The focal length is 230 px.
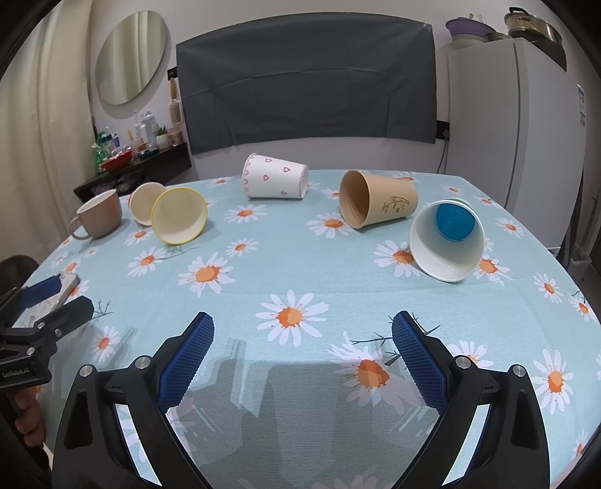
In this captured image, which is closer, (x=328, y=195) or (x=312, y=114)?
(x=328, y=195)

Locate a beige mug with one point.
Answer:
[100, 213]

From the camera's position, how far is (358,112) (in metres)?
0.83

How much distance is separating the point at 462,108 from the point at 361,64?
46.1 cm

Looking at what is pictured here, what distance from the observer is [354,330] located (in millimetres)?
160

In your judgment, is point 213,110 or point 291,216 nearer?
point 291,216

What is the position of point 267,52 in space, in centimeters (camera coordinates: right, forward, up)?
(-13.6, 70.0, 83.1)

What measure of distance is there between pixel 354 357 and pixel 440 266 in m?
0.14

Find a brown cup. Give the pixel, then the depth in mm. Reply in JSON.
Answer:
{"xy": [375, 203], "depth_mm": 239}

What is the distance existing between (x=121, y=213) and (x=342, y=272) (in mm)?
434

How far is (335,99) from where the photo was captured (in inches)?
31.66

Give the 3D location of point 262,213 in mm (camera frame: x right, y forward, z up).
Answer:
(-54, 329, 53)

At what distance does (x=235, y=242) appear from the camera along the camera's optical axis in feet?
0.89

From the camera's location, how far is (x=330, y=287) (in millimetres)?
199

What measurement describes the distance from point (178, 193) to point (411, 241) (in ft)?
0.89

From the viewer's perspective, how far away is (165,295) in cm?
20.1

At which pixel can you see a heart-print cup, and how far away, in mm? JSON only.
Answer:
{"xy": [274, 176], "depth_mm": 333}

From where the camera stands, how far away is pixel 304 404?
4.60 inches

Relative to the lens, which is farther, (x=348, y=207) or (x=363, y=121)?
(x=363, y=121)

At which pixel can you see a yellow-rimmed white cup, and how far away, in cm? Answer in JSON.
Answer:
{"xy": [179, 215], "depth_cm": 27.8}

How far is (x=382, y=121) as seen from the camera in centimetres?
83.8
